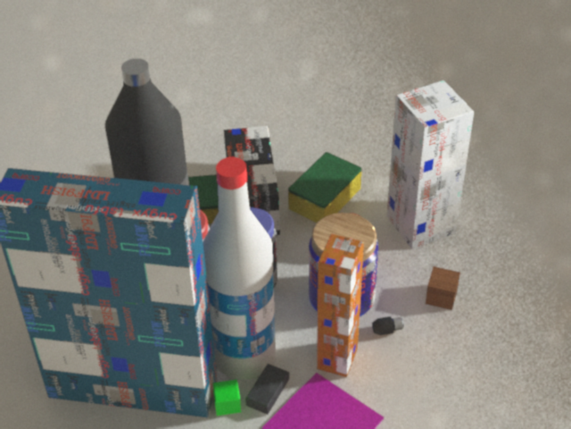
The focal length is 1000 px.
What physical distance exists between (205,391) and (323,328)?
14.9 centimetres

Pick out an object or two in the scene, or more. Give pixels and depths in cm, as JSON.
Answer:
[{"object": "bottle", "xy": [239, 280], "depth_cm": 105.8}, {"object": "box", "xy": [428, 163], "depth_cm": 122.5}]

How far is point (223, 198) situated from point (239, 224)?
0.037m

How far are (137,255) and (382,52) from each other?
80.0cm

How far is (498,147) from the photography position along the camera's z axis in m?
1.469

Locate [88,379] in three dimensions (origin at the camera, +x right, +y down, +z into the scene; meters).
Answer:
(-0.221, 0.185, 1.126)

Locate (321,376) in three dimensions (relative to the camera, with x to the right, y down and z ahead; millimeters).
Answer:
(42, 190, 1178)

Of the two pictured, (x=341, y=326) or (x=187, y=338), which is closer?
(x=187, y=338)

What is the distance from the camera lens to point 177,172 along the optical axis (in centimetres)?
117.7

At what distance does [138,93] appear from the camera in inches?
43.60

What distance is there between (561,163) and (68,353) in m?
0.756

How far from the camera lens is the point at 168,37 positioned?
5.509ft

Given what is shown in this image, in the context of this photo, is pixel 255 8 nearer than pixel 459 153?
No

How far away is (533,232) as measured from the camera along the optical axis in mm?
1344

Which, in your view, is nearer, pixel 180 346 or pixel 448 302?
pixel 180 346

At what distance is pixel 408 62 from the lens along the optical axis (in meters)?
1.621

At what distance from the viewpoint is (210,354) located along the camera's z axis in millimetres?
1117

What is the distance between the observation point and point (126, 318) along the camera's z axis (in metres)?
1.037
